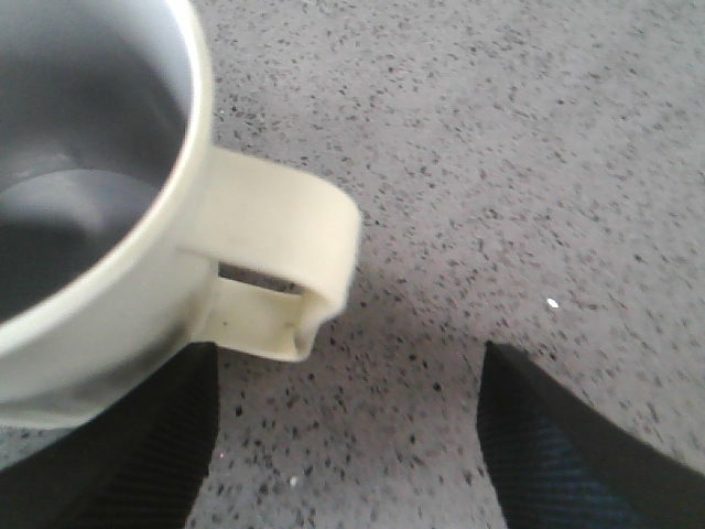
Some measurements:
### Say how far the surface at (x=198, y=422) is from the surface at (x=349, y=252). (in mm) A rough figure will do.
43 mm

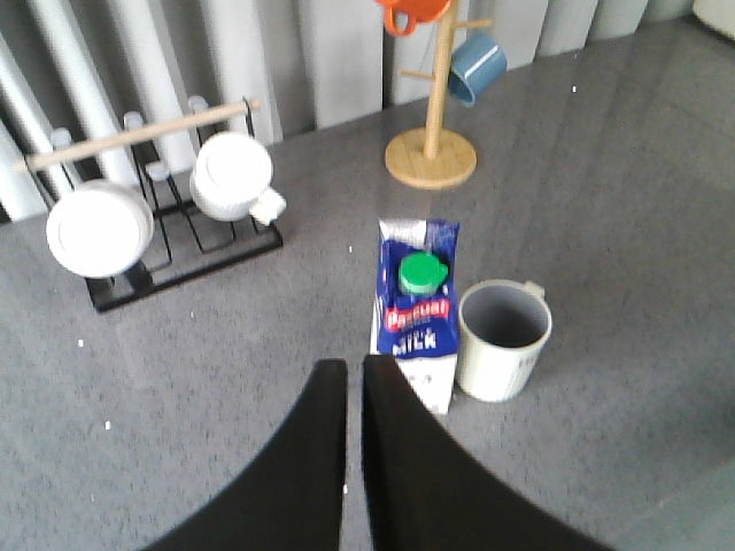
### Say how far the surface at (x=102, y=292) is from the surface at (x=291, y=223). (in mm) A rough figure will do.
235 mm

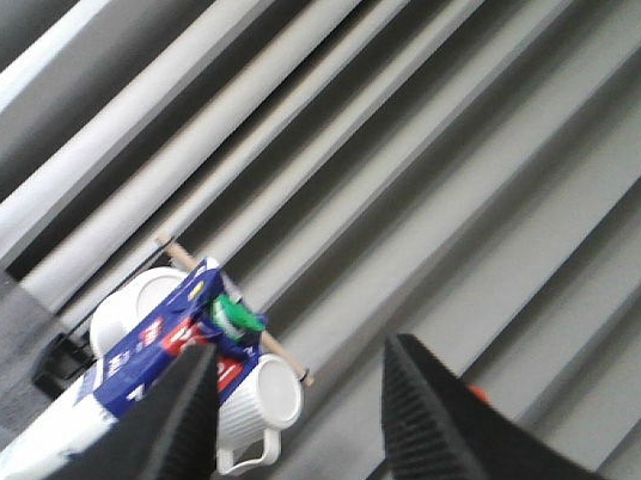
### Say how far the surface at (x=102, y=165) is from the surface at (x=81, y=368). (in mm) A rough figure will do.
254 mm

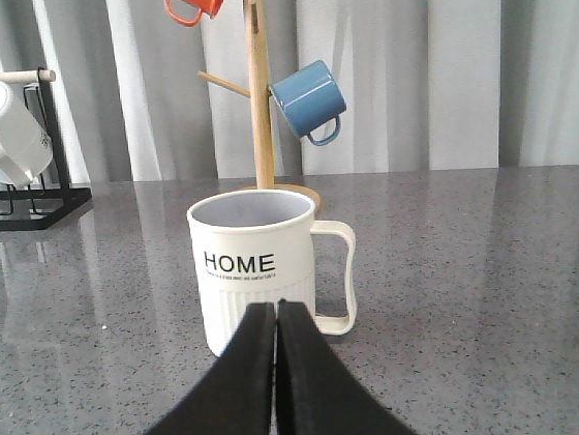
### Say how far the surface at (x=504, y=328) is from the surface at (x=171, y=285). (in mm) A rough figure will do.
264 mm

